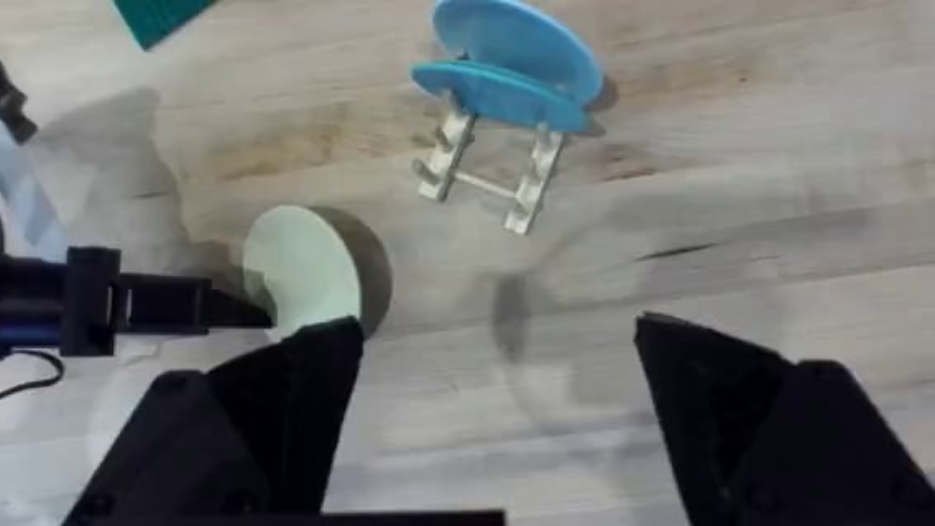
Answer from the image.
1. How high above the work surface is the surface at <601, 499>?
0.0 centimetres
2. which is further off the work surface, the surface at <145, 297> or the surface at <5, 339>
the surface at <5, 339>
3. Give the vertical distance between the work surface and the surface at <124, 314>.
10.1 centimetres
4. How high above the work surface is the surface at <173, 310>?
8.7 centimetres
